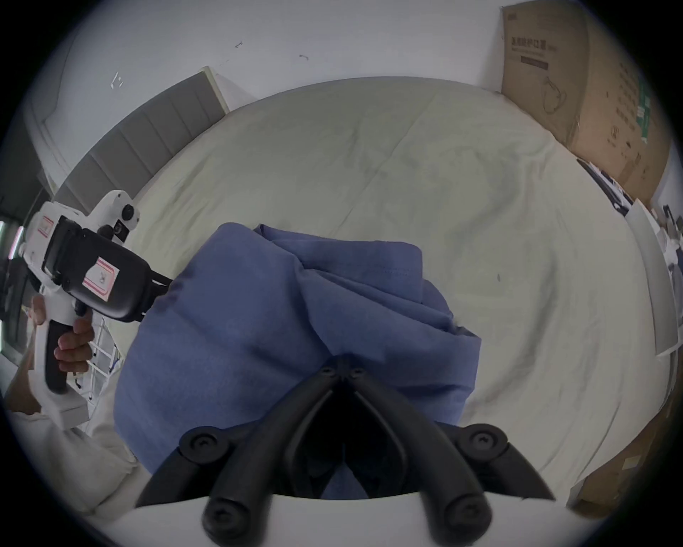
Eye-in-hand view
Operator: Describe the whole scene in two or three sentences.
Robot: A bunched-up piece of blue fabric lies on a bed-like surface covered with a pale green sheet, with black gripper jaws at the bottom of the view. On the left, a hand holds a white and black handheld gripper device against the fabric's edge. A grey padded panel and a white wall are behind, and a brown box sits at the upper right.
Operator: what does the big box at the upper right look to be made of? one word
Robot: Cardboard
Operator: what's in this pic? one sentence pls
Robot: A fisheye view of blue fabric on a pale green sheet, with a black gripper in front and a second handheld gripper at the left.
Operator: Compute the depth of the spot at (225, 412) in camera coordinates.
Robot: It's 100 millimeters away.
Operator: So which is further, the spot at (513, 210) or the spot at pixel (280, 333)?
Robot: The spot at (513, 210), it's more distant.
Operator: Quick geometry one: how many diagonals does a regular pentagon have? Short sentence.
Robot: A regular pentagon has five diagonals.
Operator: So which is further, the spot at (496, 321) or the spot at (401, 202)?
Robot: The spot at (401, 202) is the farther one.
